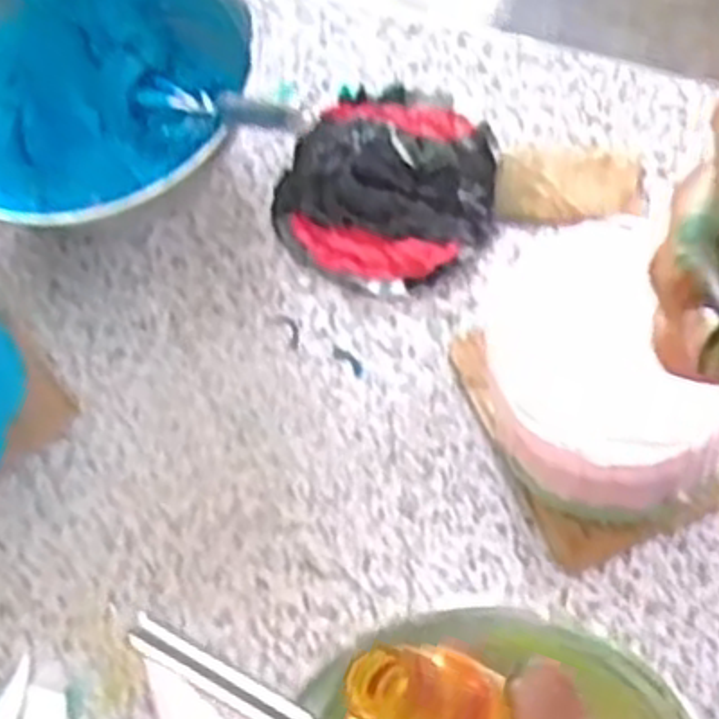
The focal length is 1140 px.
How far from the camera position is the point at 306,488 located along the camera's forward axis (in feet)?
2.423

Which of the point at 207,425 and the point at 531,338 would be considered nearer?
the point at 531,338

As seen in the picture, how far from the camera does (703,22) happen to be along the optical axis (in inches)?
66.68

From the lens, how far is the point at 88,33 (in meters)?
0.856

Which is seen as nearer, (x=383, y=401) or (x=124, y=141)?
(x=383, y=401)

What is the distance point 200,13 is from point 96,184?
0.140 metres

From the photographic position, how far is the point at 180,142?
80.4 cm

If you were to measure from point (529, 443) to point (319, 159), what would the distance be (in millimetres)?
282

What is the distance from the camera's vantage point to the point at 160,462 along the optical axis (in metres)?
0.763

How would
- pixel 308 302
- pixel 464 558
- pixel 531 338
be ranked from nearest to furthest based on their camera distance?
pixel 531 338, pixel 464 558, pixel 308 302

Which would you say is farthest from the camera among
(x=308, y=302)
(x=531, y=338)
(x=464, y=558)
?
(x=308, y=302)

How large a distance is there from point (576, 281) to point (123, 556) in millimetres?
339

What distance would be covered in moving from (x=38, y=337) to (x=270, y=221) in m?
0.181

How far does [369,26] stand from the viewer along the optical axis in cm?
86.7

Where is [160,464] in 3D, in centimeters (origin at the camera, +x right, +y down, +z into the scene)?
(-13.1, 7.0, 76.2)

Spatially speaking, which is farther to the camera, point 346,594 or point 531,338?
point 346,594

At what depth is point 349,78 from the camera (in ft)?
2.820

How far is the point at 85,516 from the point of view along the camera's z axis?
755 millimetres

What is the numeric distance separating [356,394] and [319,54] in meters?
0.275

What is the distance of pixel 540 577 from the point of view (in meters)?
0.686

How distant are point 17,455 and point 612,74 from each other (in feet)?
1.629

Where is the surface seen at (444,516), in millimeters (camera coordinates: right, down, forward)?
(54, 100, 716)

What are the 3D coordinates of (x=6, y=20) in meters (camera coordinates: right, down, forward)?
(-0.248, -0.238, 0.843)
